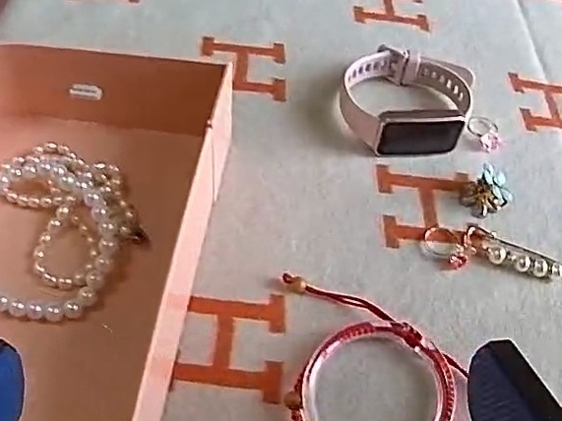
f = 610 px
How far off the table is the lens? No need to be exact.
22 cm
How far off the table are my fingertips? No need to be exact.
9 cm
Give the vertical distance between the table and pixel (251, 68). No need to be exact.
0 cm
